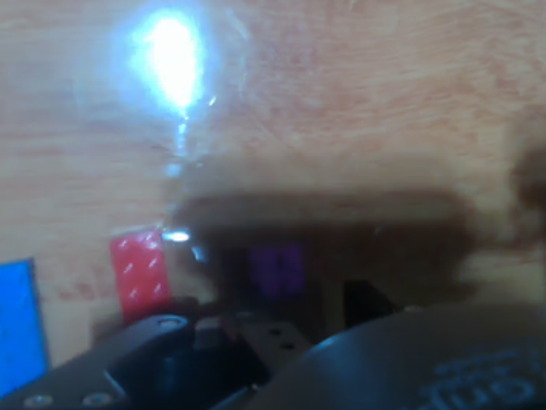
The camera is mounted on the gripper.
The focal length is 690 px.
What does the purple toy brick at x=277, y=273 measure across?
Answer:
1.6 centimeters
